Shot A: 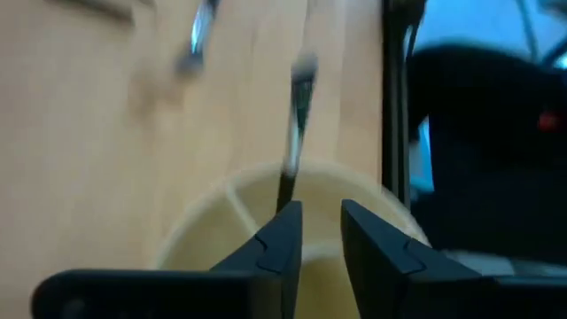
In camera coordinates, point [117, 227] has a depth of 20.1 cm.
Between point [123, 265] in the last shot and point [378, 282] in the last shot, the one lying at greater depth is point [123, 265] in the last shot.
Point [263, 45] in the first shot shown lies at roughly 28.5 cm from the camera.
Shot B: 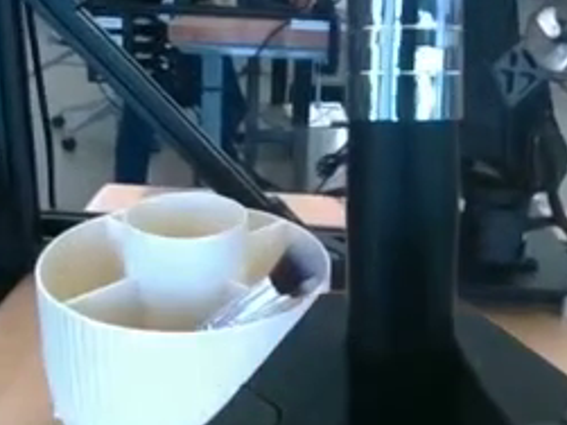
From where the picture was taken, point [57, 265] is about 38.3 cm away.
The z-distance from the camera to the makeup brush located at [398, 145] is 8.4 cm.
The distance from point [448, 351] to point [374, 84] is 3.2 cm.
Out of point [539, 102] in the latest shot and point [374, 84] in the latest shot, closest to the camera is point [374, 84] in the latest shot.
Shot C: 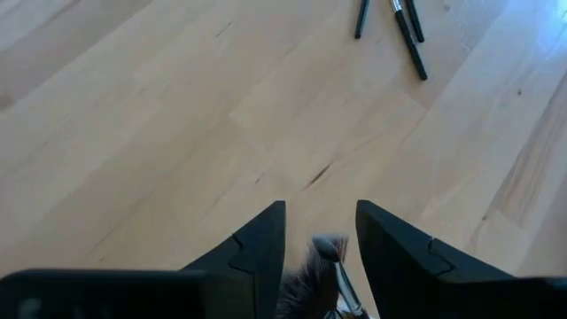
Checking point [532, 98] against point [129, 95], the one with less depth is point [129, 95].
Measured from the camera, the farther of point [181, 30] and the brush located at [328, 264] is point [181, 30].
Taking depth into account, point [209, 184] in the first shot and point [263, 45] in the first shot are 15.0 cm apart.
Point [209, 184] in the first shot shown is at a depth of 22.8 cm.
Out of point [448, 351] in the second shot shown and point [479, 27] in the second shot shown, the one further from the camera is point [479, 27] in the second shot shown.
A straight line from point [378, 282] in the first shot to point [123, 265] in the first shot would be 18.9 cm long.
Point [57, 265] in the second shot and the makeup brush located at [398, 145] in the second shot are 32.8 cm apart.
